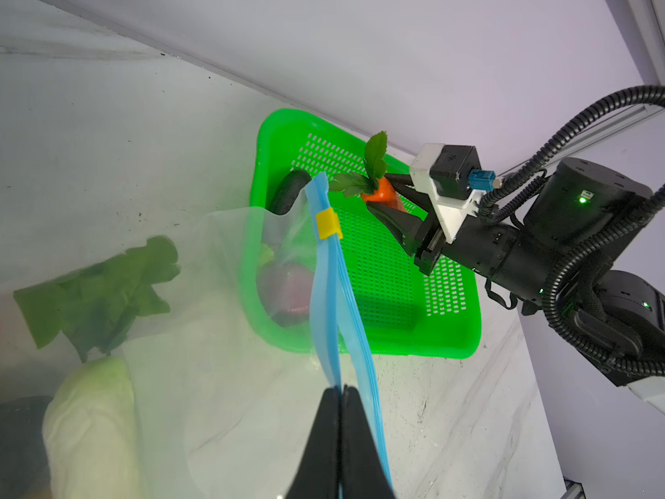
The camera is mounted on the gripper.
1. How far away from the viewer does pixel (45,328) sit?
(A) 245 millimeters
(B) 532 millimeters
(A) 245 millimeters
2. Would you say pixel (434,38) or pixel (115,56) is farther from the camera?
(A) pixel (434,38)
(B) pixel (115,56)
(A) pixel (434,38)
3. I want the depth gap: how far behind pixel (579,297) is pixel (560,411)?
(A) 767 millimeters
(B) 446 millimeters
(B) 446 millimeters
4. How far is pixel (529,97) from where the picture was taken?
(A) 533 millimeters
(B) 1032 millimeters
(A) 533 millimeters
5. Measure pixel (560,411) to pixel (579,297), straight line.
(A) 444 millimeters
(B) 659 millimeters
(B) 659 millimeters
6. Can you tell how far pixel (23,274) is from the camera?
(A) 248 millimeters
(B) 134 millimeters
(A) 248 millimeters
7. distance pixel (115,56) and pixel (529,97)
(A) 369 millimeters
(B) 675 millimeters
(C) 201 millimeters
(B) 675 millimeters
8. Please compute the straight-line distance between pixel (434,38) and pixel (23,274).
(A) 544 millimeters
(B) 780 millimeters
(A) 544 millimeters
